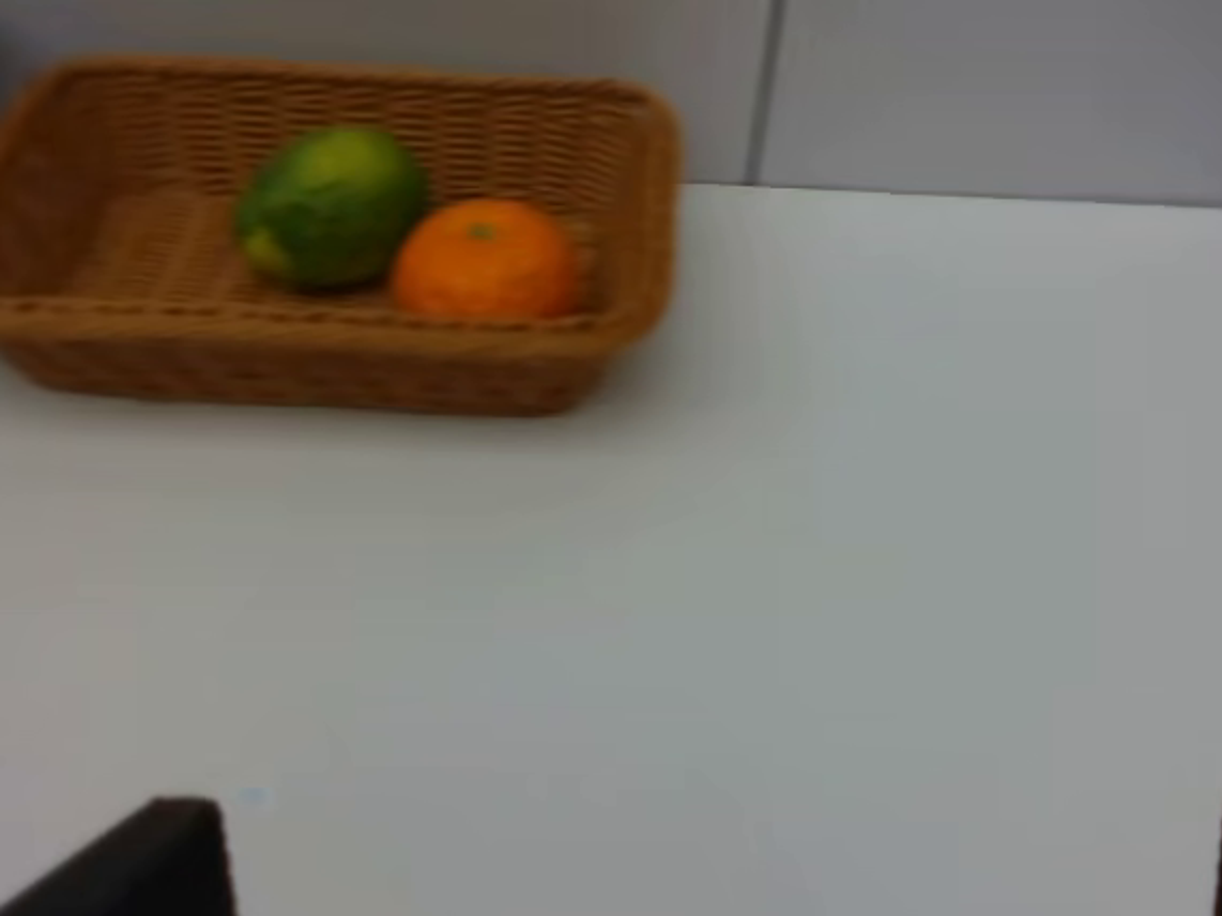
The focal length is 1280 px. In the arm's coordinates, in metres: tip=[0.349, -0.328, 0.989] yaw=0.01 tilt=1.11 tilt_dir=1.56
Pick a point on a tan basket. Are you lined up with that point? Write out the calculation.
Tan basket: at (324, 375)
Going straight down, the gripper lands: below the image
Error right in the image ~ -0.138 m
Error up in the image ~ 0.331 m
Image right, in the arm's axes = (cos(yaw), sin(yaw)) = (cos(0.01), sin(0.01)) = (1.000, 0.010)
Image up, in the arm's axes = (-sin(yaw), cos(yaw)) = (-0.010, 1.000)
Move = error right * image right + error up * image up = -0.138 * (1.000, 0.010) + 0.331 * (-0.010, 1.000) = (-0.141, 0.330) m
Target = tip + move = (0.349, -0.328) + (-0.141, 0.330) = (0.208, 0.002) m
Length of the move = sqrt((-0.141)**2 + 0.330**2) = 0.359 m
Lined up (within 0.02 m)? 0.359 >= 0.02, so no
